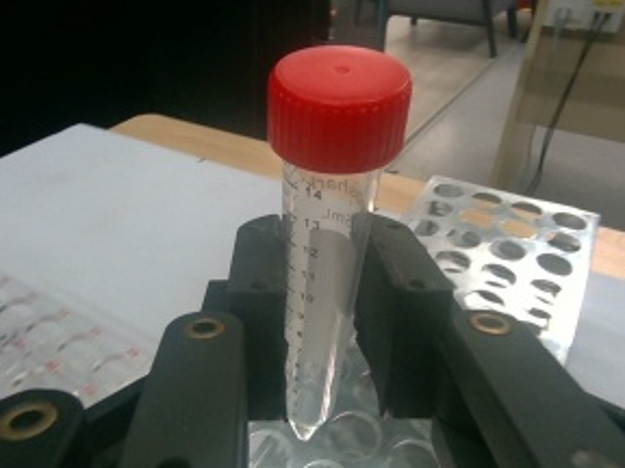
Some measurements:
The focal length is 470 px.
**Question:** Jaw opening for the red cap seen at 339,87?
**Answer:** 1.7 centimetres

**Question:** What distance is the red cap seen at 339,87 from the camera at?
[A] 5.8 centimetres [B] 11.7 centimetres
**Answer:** A

